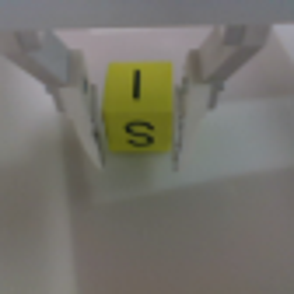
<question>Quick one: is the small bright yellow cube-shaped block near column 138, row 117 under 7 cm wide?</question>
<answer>yes</answer>
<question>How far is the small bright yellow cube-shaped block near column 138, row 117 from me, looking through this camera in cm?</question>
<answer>approx. 17.2 cm</answer>
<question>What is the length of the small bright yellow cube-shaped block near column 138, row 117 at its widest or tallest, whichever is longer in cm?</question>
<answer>approx. 4.4 cm</answer>
